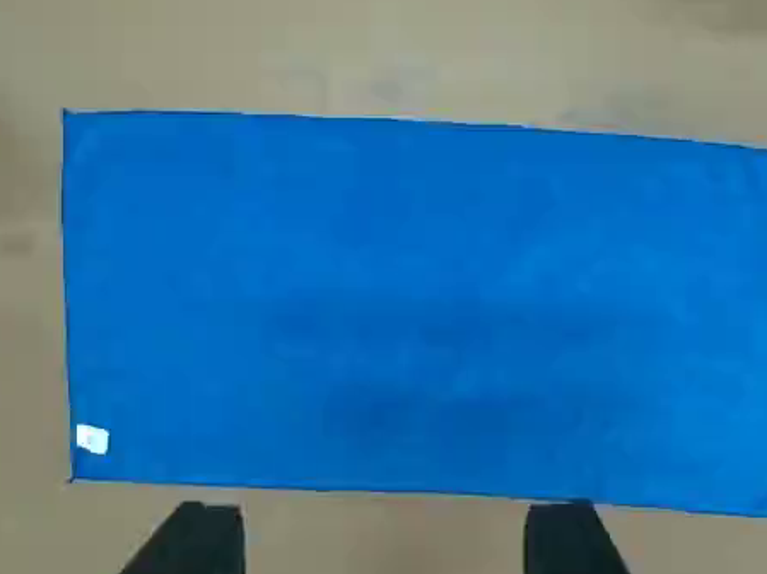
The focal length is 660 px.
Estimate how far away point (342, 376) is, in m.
0.614
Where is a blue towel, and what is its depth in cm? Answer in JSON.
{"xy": [388, 306], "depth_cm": 60.2}
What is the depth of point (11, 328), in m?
0.609
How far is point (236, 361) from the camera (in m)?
0.610
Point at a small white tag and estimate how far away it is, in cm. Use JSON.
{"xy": [93, 439], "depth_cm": 62.4}
